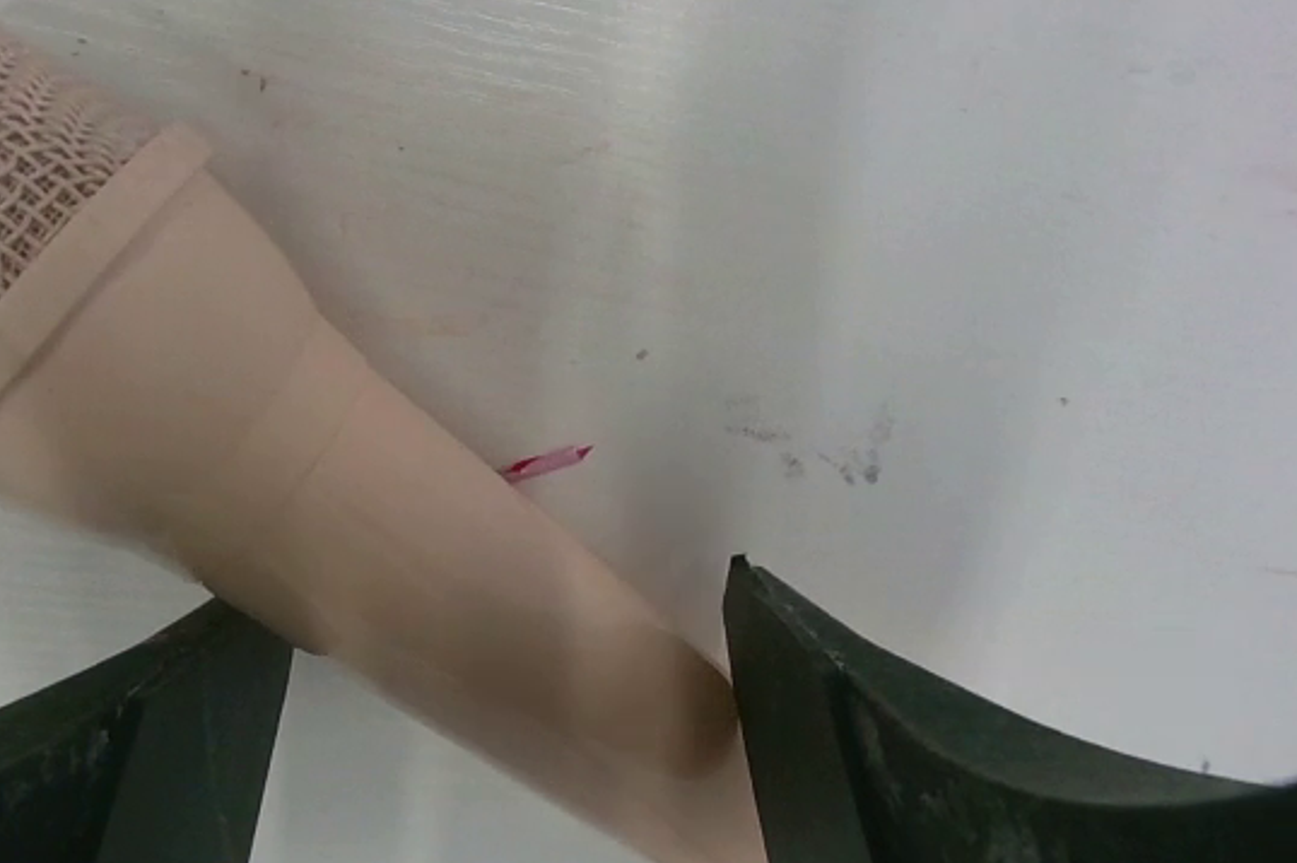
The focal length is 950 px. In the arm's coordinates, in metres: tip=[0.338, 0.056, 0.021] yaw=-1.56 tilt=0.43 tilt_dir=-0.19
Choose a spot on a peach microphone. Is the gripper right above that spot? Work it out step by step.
Peach microphone: pixel (18, 280)
Going straight down, the gripper lands at: (508, 586)
Gap right in the picture ≈ -0.046 m
Gap up in the picture ≈ 0.060 m
Picture right, in the arm's axes = (cos(yaw), sin(yaw)) = (cos(-1.56), sin(-1.56)) = (0.011, -1.000)
Picture up, in the arm's axes = (-sin(yaw), cos(yaw)) = (1.000, 0.011)
Move = gap right × picture right + gap up × picture up = -0.046 × (0.011, -1.000) + 0.060 × (1.000, 0.011) = (0.059, 0.047) m
New position = tip + move = (0.338, 0.056) + (0.059, 0.047) = (0.397, 0.103) m
Length of the move = √(0.059² + 0.047²) = 0.075 m
Lined up (within 0.02 m)? 0.075 ≥ 0.02, so no
